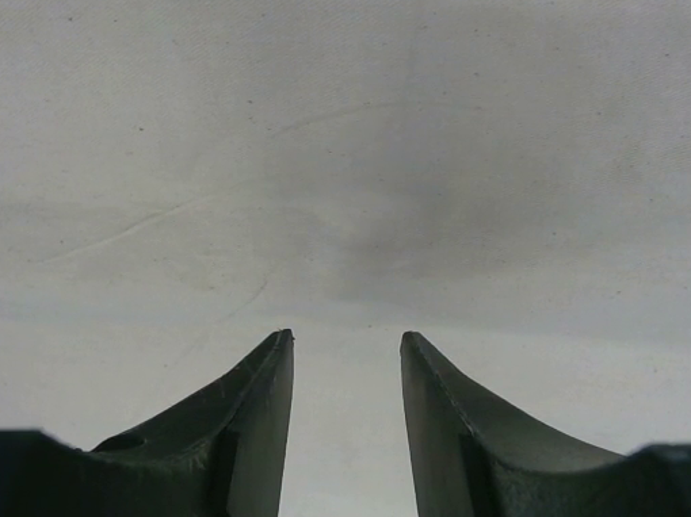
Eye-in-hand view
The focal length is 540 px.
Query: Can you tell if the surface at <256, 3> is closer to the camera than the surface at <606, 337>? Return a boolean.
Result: True
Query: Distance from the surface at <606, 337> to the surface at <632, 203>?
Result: Approximately 59 mm.
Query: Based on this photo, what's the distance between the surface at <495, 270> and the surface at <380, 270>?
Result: Approximately 38 mm.
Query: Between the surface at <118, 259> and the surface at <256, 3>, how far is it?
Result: Approximately 111 mm.
